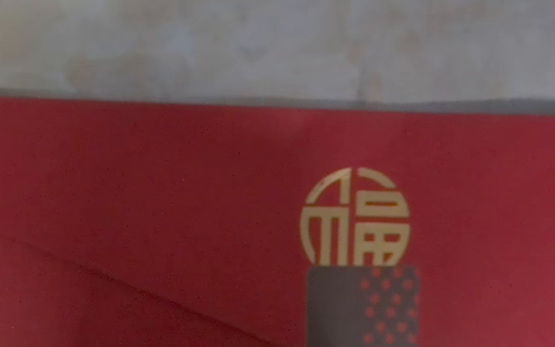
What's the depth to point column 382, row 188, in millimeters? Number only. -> 103
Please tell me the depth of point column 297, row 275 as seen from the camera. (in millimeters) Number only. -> 97
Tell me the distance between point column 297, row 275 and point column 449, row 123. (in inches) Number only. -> 2
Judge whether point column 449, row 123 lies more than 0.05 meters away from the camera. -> yes
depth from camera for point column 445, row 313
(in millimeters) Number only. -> 106
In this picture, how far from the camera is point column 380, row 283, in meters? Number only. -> 0.10
